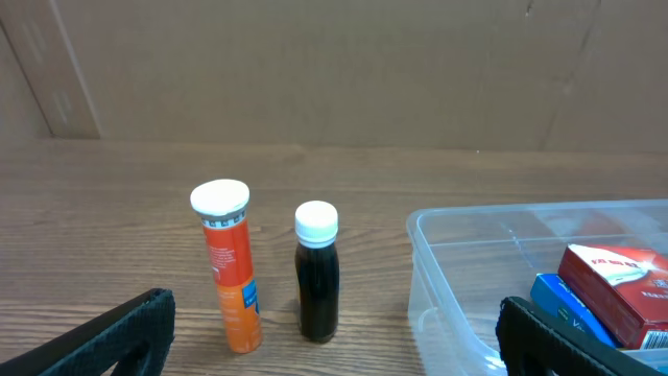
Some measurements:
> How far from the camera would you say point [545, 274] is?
approx. 0.311 m
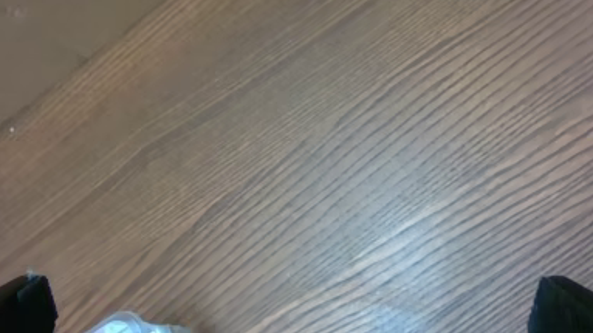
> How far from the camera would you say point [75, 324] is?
approx. 0.516 m
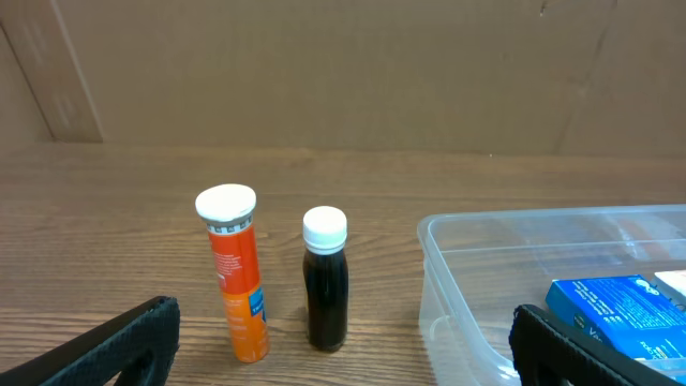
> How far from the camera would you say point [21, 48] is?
approx. 0.546 m
